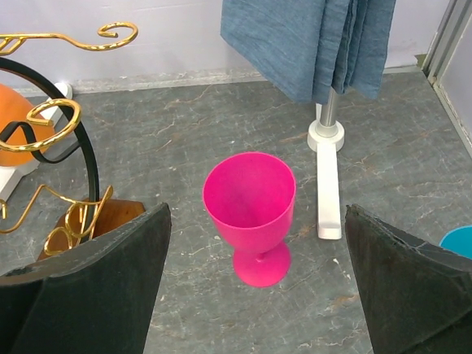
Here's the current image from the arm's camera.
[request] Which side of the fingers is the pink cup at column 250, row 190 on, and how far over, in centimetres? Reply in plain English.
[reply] The lateral offset of the pink cup from the gripper fingertips is 0.8 centimetres to the left.
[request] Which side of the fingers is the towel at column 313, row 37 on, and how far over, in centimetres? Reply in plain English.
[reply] The lateral offset of the towel from the gripper fingertips is 5.0 centimetres to the right.
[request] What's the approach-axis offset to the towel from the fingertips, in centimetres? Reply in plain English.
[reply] The gripper's remaining advance to be level with the towel is 19.6 centimetres.
